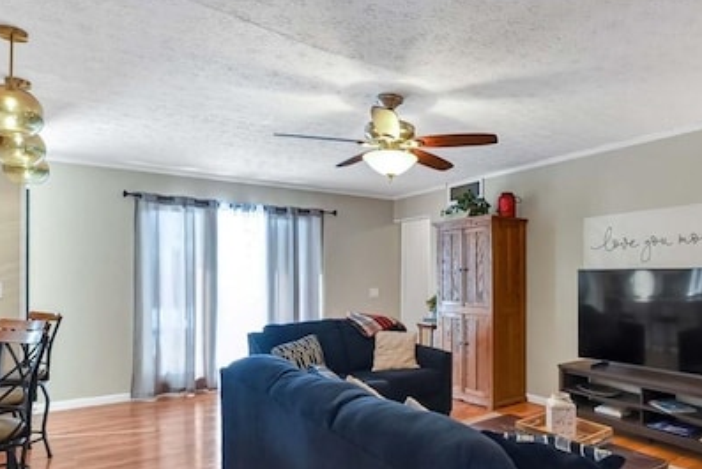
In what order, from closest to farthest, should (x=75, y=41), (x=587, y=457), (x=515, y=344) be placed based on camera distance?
(x=587, y=457)
(x=75, y=41)
(x=515, y=344)

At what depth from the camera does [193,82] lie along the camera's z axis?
11.0 feet

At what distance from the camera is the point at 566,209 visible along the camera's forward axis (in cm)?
466

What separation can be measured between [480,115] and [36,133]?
8.73ft

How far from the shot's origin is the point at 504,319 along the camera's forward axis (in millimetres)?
4868

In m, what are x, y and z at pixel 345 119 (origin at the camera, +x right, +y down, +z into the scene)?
(0.00, -0.81, 3.86)

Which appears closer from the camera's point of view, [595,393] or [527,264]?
[595,393]

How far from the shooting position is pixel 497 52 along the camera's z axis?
2.64m

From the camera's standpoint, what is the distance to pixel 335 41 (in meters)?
2.65

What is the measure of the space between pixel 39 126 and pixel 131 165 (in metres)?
2.82

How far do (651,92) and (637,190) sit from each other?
3.93 feet

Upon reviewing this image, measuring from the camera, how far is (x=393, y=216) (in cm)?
729

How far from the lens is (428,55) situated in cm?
274

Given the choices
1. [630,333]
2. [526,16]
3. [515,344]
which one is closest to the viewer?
[526,16]

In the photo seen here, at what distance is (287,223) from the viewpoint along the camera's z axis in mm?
6456

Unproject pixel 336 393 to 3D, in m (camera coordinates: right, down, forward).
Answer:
(-0.04, 0.55, 1.76)

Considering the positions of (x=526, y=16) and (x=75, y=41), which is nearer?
(x=526, y=16)

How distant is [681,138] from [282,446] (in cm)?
364

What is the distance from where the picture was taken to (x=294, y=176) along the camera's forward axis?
237 inches

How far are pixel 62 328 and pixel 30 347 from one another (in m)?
1.72

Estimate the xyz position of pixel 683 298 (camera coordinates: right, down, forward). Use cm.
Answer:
(238, 45, 334)

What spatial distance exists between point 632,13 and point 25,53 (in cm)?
301

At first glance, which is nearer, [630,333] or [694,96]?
[694,96]
